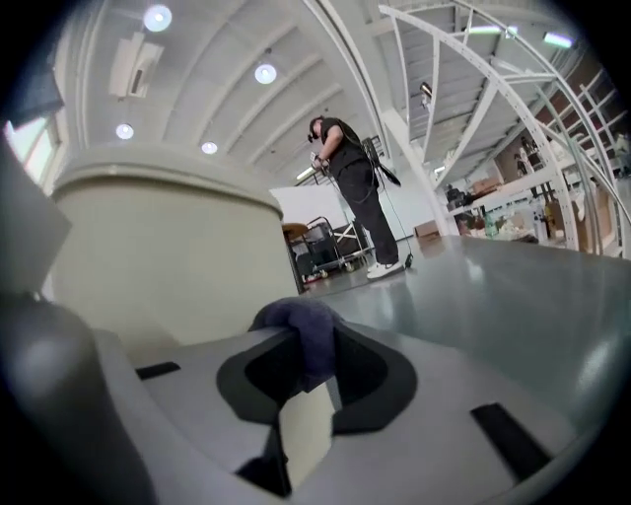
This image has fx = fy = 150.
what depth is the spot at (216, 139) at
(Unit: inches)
I'd say 180.0 inches.
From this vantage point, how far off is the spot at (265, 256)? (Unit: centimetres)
I'd say 15.8 centimetres.
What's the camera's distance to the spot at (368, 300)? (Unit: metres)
Maybe 0.753 metres.
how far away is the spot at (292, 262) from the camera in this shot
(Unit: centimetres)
Somewhere near 171.3 centimetres.
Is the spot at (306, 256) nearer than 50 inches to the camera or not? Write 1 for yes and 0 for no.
0
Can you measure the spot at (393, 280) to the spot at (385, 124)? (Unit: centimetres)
Around 297.7 centimetres, point to point.
